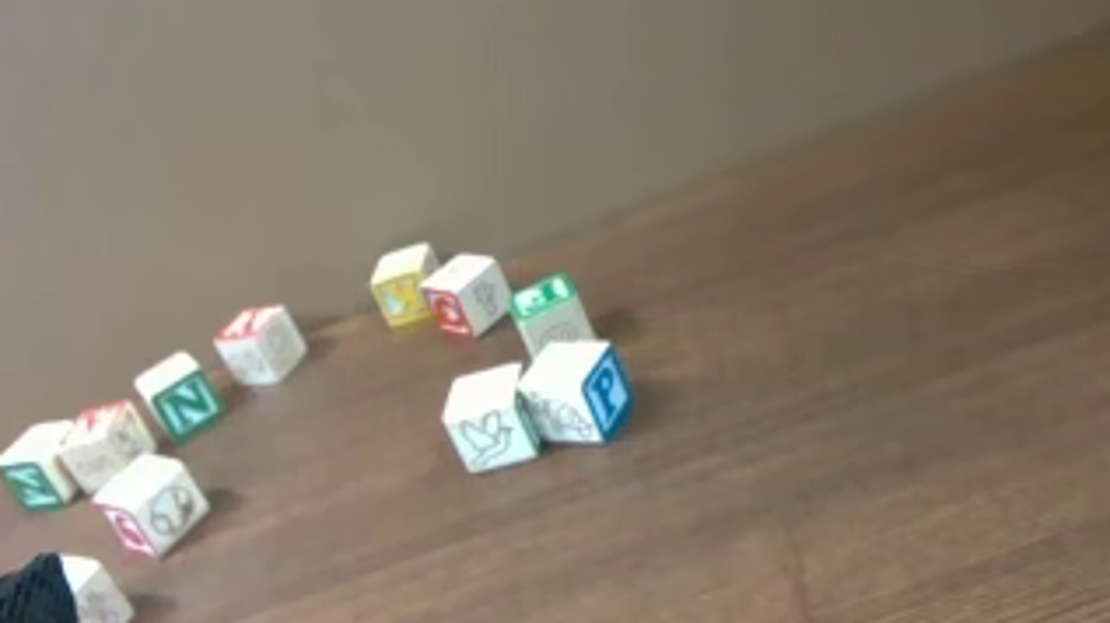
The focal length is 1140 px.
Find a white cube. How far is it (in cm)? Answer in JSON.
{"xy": [488, 428], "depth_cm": 44.8}
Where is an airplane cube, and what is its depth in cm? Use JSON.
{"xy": [576, 390], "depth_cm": 43.8}
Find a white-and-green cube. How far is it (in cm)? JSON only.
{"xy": [544, 306], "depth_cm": 50.3}
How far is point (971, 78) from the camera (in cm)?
63.8
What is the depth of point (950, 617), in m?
0.319
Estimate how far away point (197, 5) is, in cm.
56.8
